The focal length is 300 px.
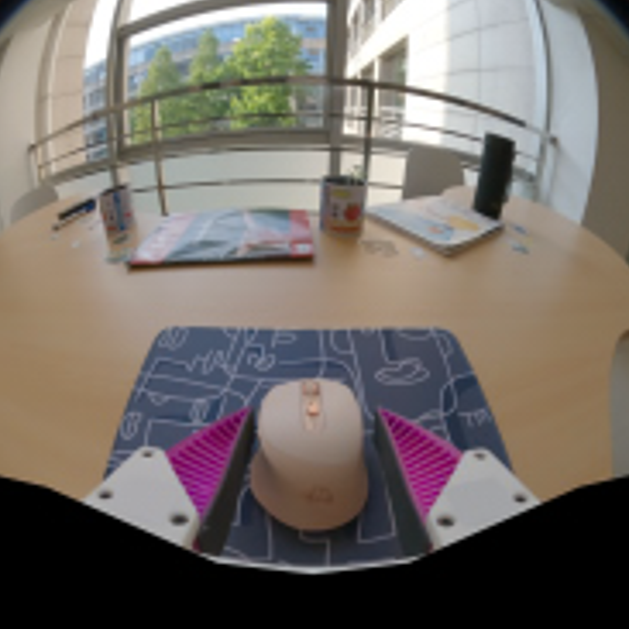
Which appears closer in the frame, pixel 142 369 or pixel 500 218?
pixel 142 369

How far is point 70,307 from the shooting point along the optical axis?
11.96 inches

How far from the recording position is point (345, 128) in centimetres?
154.6

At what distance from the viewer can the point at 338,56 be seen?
49.50 inches

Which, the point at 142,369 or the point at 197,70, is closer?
the point at 142,369

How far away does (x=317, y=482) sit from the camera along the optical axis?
14.1cm

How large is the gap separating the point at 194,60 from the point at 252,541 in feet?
7.082

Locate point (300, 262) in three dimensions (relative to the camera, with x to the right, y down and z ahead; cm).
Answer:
(-1.8, -6.9, 39.8)

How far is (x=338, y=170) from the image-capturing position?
1696 mm

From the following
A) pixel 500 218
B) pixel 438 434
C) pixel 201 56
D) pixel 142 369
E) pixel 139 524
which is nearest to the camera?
pixel 139 524

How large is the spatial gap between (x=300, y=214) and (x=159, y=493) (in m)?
0.517

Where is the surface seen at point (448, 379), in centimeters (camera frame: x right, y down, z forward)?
(11.9, 5.9, 24.4)

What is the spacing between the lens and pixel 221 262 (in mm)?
393

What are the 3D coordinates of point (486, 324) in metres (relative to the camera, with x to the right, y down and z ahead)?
(0.198, 0.014, 0.307)

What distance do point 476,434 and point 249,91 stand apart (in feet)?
6.308

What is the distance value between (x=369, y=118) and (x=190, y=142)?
3.655 feet

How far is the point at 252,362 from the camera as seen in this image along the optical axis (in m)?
0.256

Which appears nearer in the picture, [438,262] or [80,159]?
[438,262]

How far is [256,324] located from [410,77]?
6.999 feet

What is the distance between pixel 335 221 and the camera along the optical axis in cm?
46.0

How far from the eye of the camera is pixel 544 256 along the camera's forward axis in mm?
481

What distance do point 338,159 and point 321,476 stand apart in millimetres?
1836

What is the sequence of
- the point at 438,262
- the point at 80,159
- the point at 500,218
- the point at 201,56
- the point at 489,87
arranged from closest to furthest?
the point at 438,262 < the point at 500,218 < the point at 201,56 < the point at 80,159 < the point at 489,87
